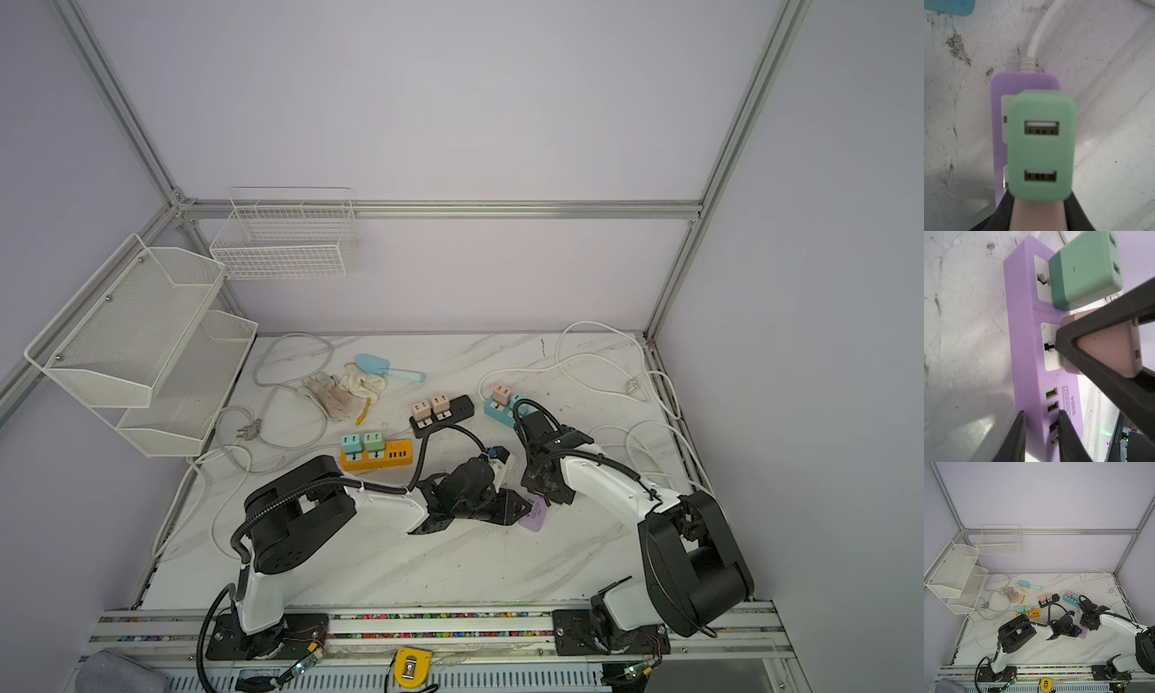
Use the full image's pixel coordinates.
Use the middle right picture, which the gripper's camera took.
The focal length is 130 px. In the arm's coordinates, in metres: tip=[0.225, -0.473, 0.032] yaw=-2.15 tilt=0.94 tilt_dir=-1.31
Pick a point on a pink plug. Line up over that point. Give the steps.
Pink plug: pixel (1107, 350)
Going straight down, the gripper lands at: (1042, 419)
Offset right in the picture ≈ 0.010 m
Offset up in the picture ≈ 0.043 m
Picture right, in the arm's axes = (cos(yaw), sin(yaw)) = (cos(-2.15), sin(-2.15)) = (-0.547, -0.837)
Picture up, in the arm's axes = (-sin(yaw), cos(yaw)) = (0.837, -0.547)
Move = offset right · picture right + offset up · picture up = 0.010 · (-0.547, -0.837) + 0.043 · (0.837, -0.547) = (0.031, -0.032) m
Target = tip + move = (0.225, -0.473) + (0.031, -0.032) = (0.256, -0.505) m
Length of the move = √(0.031² + (-0.032)²) = 0.045 m
Lined up already (within 0.02 m)? 0.045 ≥ 0.02, so no
